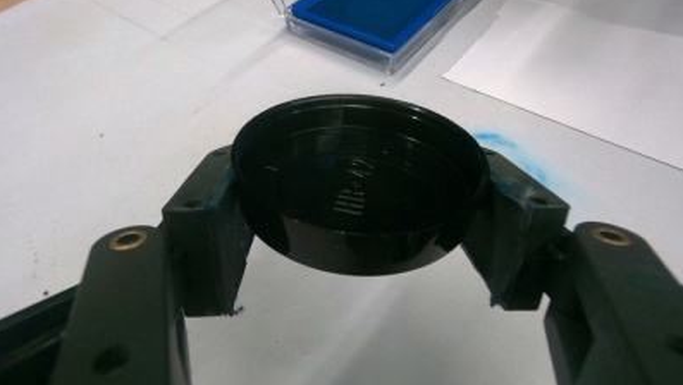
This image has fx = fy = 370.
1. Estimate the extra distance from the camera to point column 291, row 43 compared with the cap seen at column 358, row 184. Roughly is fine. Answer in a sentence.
The distance from the camera to point column 291, row 43 exceeds that to the cap seen at column 358, row 184 by 16 cm.
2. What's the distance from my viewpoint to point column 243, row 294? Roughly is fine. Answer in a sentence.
Along the camera's viewing axis, point column 243, row 294 is 15 cm out.
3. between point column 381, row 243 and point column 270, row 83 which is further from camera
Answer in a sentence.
When point column 381, row 243 and point column 270, row 83 are compared by camera distance, the farther is point column 270, row 83.
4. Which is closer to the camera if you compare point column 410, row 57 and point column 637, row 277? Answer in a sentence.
Between point column 410, row 57 and point column 637, row 277, the one closer to the camera is point column 637, row 277.
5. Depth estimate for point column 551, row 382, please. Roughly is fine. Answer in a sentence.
The range from the camera to point column 551, row 382 is 13 cm.
